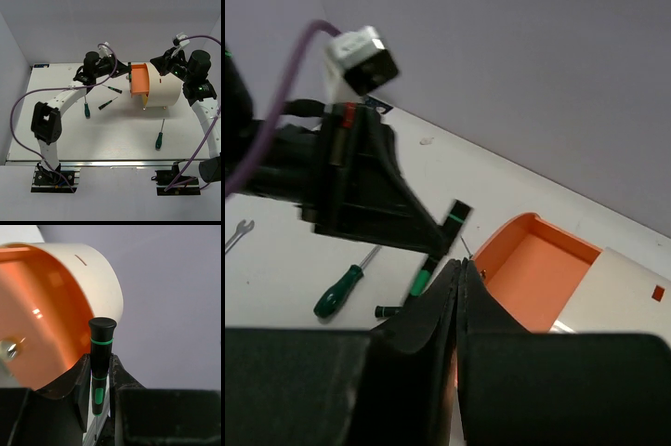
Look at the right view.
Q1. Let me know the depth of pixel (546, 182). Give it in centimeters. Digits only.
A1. 68.4

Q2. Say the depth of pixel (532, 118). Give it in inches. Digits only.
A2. 24.2

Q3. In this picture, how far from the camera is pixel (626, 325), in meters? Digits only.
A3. 0.261

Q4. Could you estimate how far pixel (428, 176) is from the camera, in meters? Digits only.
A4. 0.741

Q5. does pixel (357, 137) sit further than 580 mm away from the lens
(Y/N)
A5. N.

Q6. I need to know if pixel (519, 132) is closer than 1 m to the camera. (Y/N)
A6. Y.

